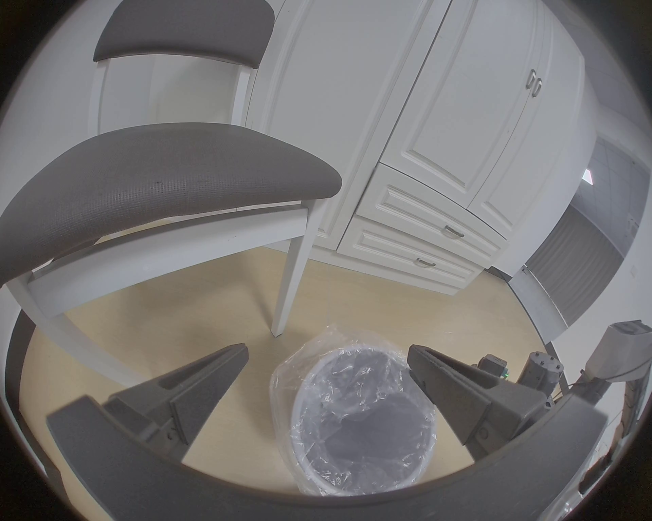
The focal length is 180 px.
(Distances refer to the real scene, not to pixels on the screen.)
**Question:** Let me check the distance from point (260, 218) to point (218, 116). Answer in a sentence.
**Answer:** As the crow flies, point (260, 218) to point (218, 116) is 48.2 centimeters.

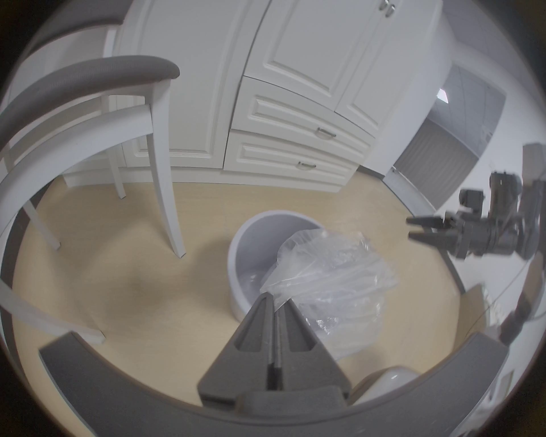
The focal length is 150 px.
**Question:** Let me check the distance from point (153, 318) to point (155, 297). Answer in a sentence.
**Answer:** As the crow flies, point (153, 318) to point (155, 297) is 5.4 centimeters.

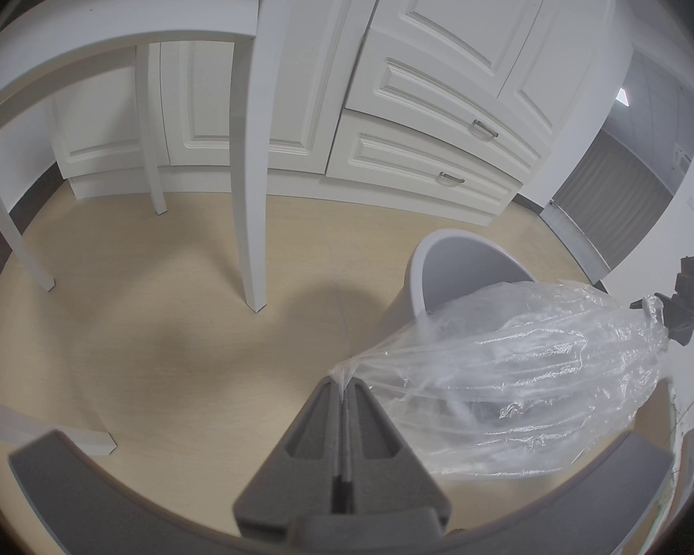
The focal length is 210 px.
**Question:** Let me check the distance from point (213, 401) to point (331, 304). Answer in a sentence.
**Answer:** As the crow flies, point (213, 401) to point (331, 304) is 25.3 centimeters.

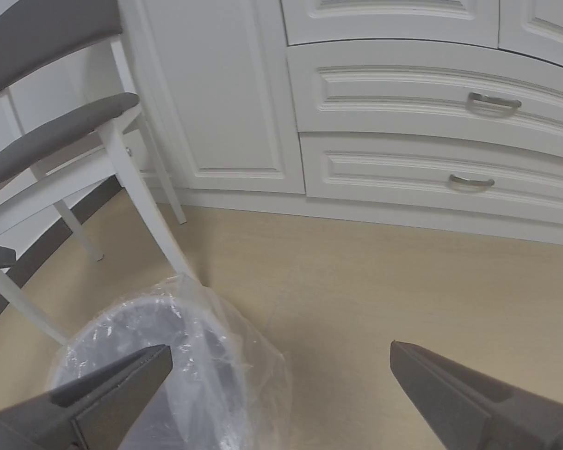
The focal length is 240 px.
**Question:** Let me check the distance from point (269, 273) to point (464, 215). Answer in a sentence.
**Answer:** As the crow flies, point (269, 273) to point (464, 215) is 51.3 centimeters.

